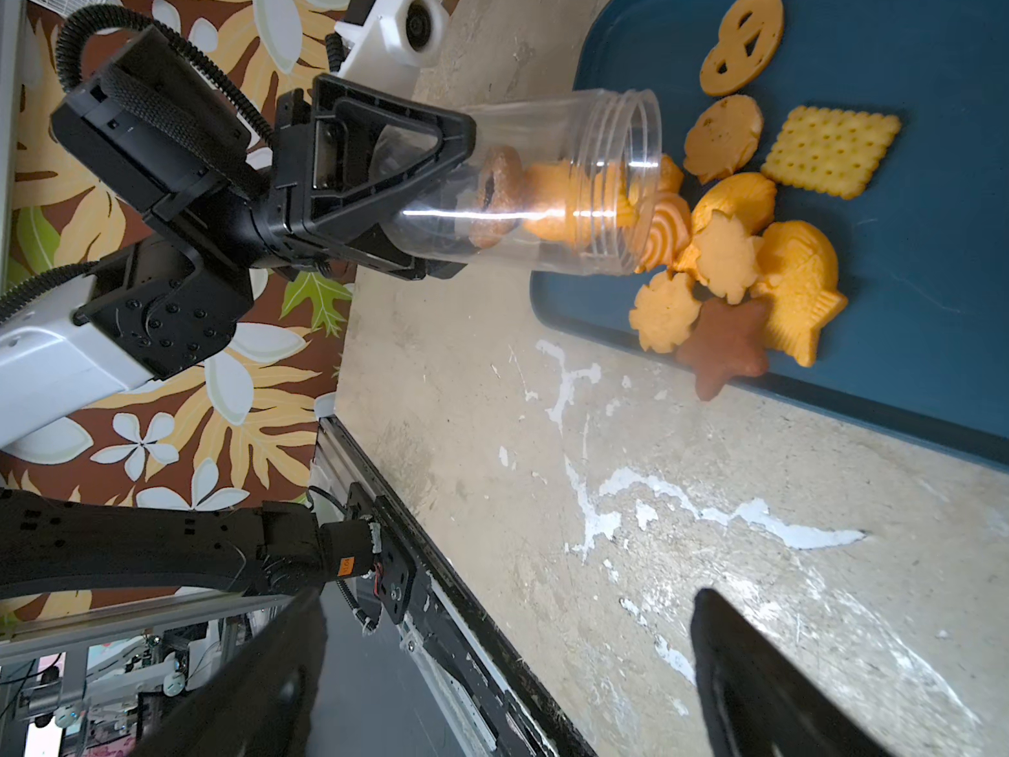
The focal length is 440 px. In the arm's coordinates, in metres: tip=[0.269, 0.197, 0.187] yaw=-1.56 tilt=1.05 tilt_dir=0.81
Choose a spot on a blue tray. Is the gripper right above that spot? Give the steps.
Blue tray: pixel (973, 351)
Going straight down, the gripper lands at: (800, 533)
Gap right in the picture ~ 0.066 m
Gap up in the picture ~ 0.069 m
Picture right, in the arm's axes = (cos(yaw), sin(yaw)) = (cos(-1.56), sin(-1.56)) = (0.011, -1.000)
Picture up, in the arm's axes = (-sin(yaw), cos(yaw)) = (1.000, 0.011)
Move = gap right * picture right + gap up * picture up = 0.066 * (0.011, -1.000) + 0.069 * (1.000, 0.011) = (0.070, -0.065) m
Goal = tip + move = (0.269, 0.197) + (0.070, -0.065) = (0.339, 0.132) m
Length of the move = sqrt(0.070**2 + (-0.065)**2) = 0.096 m
Lined up (within 0.02 m)? 0.096 >= 0.02, so no
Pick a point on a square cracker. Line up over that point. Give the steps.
Square cracker: pixel (831, 146)
Going straight down, the gripper lands at: (800, 533)
Gap right in the picture ~ 0.035 m
Gap up in the picture ~ 0.162 m
Picture right, in the arm's axes = (cos(yaw), sin(yaw)) = (cos(-1.56), sin(-1.56)) = (0.011, -1.000)
Picture up, in the arm's axes = (-sin(yaw), cos(yaw)) = (1.000, 0.011)
Move = gap right * picture right + gap up * picture up = 0.035 * (0.011, -1.000) + 0.162 * (1.000, 0.011) = (0.162, -0.033) m
Goal = tip + move = (0.269, 0.197) + (0.162, -0.033) = (0.431, 0.164) m
Length of the move = sqrt(0.162**2 + (-0.033)**2) = 0.165 m
Lined up already (within 0.02 m)? 0.165 >= 0.02, so no
